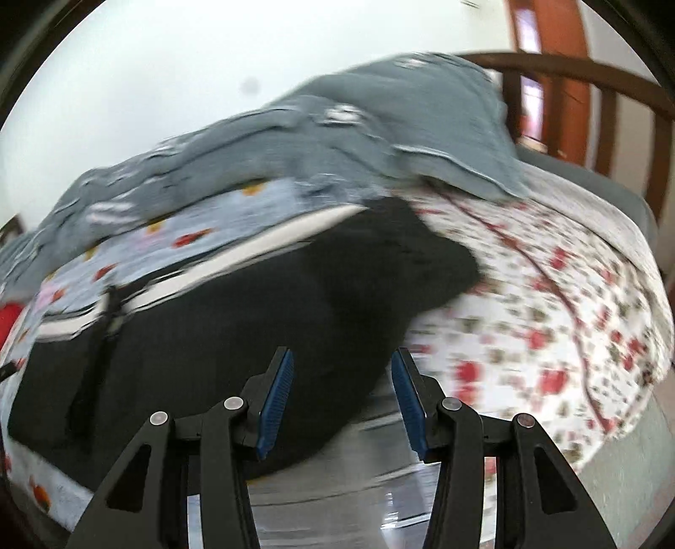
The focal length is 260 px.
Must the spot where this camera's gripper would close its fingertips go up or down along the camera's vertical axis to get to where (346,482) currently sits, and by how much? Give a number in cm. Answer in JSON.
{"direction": "down", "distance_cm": 8.0}

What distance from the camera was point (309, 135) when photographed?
0.44m

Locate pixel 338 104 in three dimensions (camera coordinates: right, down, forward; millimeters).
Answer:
(-7, -401, 471)

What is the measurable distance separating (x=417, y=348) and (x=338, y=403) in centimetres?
6.8

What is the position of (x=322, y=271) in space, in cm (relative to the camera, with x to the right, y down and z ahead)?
(-1.6, -1.3, 20.5)

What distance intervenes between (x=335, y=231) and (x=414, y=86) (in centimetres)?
37.0

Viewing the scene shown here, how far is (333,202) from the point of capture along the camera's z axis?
40.5 centimetres

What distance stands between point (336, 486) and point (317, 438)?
0.114 feet

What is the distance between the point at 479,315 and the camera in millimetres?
186

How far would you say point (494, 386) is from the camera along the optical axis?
0.15 meters

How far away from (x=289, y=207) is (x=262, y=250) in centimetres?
19.6

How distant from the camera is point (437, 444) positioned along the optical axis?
6.2 centimetres

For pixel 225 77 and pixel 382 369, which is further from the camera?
pixel 225 77

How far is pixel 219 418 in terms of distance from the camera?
6.4cm

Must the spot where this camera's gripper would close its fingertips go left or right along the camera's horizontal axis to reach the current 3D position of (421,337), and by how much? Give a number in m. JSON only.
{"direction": "right", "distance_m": 0.056}

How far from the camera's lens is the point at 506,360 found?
15.7cm

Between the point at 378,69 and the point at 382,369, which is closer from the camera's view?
the point at 382,369

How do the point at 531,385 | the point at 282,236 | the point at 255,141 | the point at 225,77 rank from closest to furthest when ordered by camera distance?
the point at 531,385 → the point at 282,236 → the point at 255,141 → the point at 225,77

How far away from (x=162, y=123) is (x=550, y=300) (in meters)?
1.00

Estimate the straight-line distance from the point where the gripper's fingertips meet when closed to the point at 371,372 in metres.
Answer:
0.04

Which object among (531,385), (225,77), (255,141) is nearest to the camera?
(531,385)

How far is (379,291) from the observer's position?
0.606 feet

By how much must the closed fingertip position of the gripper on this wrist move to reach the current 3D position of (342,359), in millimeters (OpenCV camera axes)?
(-1, 8, 29)

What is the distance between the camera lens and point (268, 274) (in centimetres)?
20.9

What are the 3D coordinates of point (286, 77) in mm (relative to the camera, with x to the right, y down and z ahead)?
(-167, -626, 574)

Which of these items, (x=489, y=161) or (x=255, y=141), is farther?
(x=255, y=141)

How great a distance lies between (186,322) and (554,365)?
295mm
